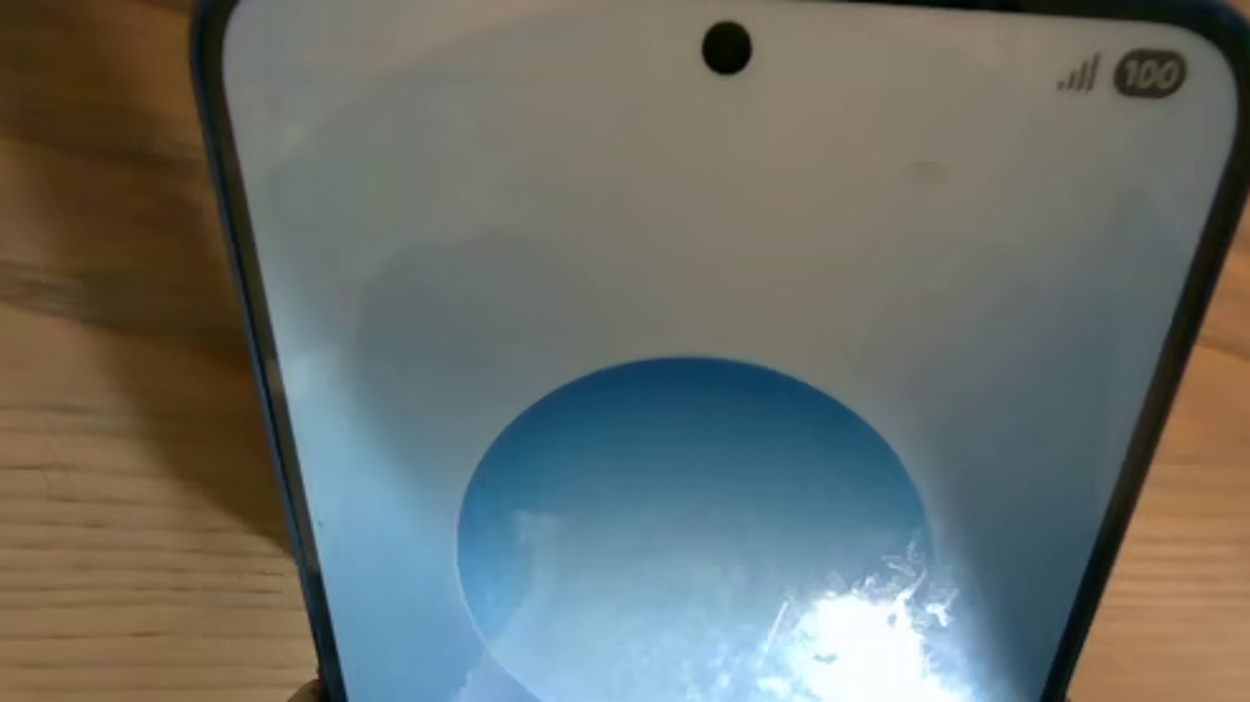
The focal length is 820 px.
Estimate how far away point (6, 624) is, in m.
0.098
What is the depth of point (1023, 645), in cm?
7.8
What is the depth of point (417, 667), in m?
0.081
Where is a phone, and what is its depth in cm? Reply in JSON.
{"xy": [728, 273], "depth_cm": 6.2}
